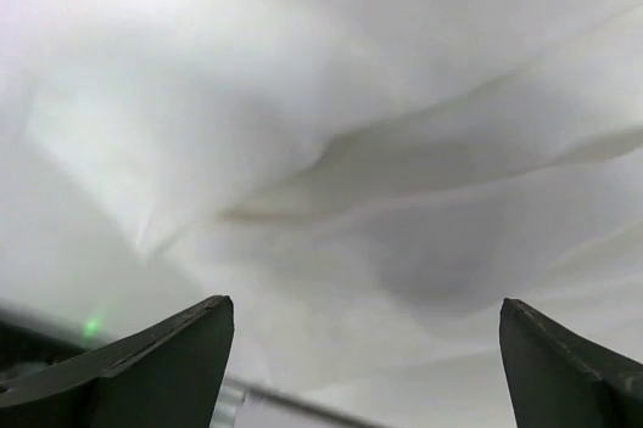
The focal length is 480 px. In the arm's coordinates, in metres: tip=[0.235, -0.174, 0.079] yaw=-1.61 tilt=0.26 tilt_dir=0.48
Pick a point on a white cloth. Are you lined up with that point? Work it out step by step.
White cloth: at (372, 150)
Spot straight below the gripper: (391, 196)
Error right in the image ≈ -0.008 m
Error up in the image ≈ 0.021 m
Image right, in the arm's axes = (cos(yaw), sin(yaw)) = (cos(-1.61), sin(-1.61)) = (-0.039, -0.999)
Image up, in the arm's axes = (-sin(yaw), cos(yaw)) = (0.999, -0.039)
Move = error right · image right + error up · image up = -0.008 · (-0.039, -0.999) + 0.021 · (0.999, -0.039) = (0.021, 0.007) m
Goal = tip + move = (0.235, -0.174) + (0.021, 0.007) = (0.256, -0.167) m
Distance to move = √(0.021² + 0.007²) = 0.022 m
Lined up (within 0.02 m)? 0.022 ≥ 0.02, so no
